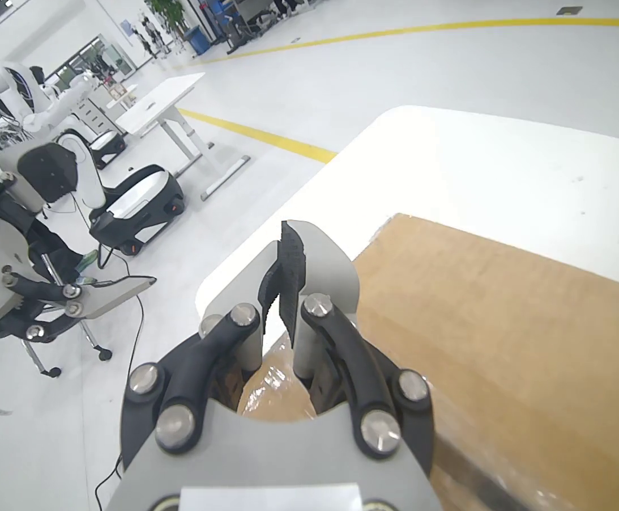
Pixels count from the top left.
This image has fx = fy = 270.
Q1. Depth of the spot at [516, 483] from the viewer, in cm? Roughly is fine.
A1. 11 centimetres

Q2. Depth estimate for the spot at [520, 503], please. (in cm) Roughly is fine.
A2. 11 centimetres

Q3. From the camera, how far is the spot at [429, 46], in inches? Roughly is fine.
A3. 72 inches

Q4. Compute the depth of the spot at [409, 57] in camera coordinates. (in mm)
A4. 1854 millimetres

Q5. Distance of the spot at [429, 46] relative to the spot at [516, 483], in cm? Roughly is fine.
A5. 244 centimetres

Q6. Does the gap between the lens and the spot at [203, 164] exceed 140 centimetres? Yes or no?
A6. Yes

